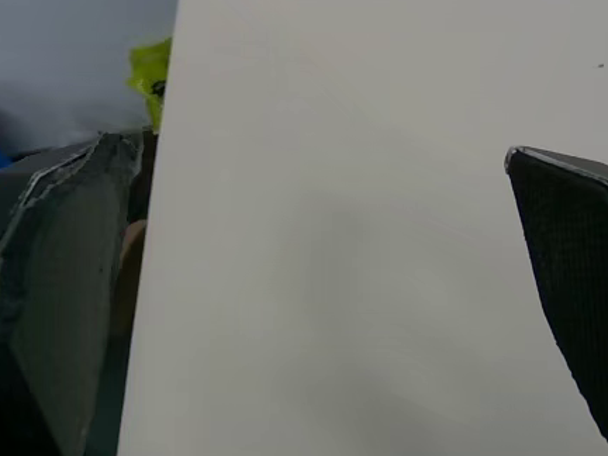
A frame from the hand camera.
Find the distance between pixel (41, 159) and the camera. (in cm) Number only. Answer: 7.7
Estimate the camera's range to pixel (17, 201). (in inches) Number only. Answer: 2.6
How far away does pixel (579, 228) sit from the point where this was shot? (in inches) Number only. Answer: 3.1
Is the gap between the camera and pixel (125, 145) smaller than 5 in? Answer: Yes
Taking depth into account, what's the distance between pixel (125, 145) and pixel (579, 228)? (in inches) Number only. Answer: 3.0
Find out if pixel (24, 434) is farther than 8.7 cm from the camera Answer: No
